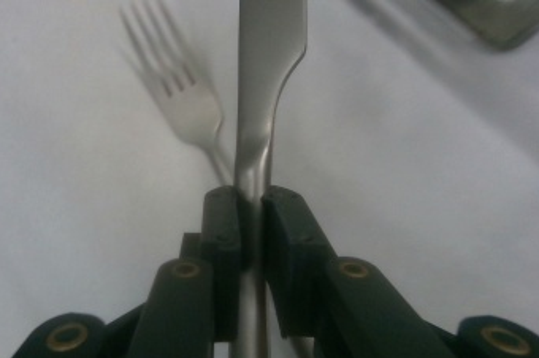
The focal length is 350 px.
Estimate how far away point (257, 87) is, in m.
0.083
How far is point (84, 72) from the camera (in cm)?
16.5
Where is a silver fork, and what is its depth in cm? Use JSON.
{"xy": [176, 83], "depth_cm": 15.8}
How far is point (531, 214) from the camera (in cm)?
12.9
